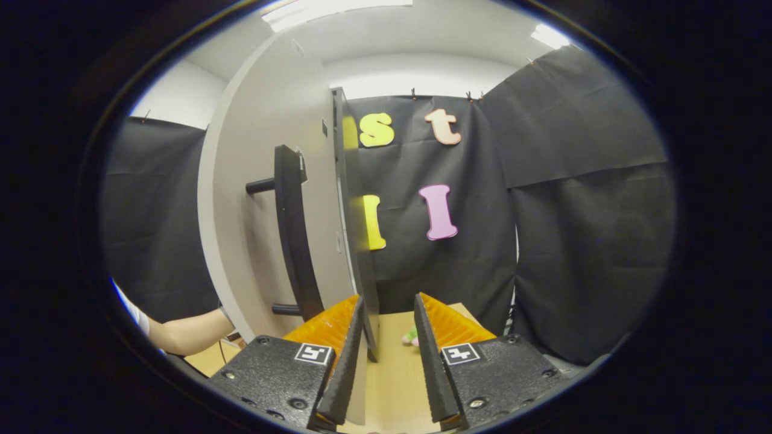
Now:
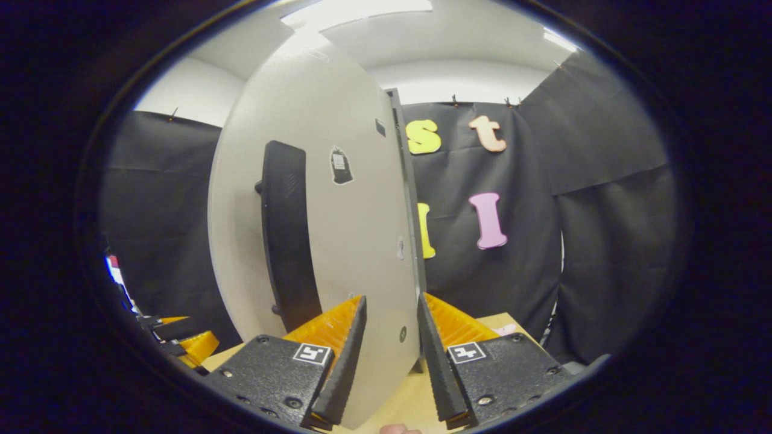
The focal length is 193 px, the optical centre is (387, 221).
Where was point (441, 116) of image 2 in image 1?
[397, 109]
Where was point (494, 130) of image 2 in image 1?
[450, 123]
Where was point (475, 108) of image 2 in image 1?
[433, 101]
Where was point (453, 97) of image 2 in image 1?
[412, 91]
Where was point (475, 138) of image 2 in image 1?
[430, 131]
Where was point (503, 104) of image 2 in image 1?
[463, 98]
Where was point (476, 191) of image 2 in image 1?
[426, 183]
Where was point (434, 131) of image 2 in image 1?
[388, 124]
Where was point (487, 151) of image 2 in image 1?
[441, 144]
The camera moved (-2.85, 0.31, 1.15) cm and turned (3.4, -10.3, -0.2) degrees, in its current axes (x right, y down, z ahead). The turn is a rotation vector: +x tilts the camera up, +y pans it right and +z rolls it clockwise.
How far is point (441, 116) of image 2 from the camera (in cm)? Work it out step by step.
Match in image 1: (397, 109)
Lens distortion: too large to triangulate
Estimated depth ≈ 34.1 cm
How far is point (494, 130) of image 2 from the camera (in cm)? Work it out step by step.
Match in image 1: (450, 123)
Lens distortion: too large to triangulate
Estimated depth ≈ 30.9 cm
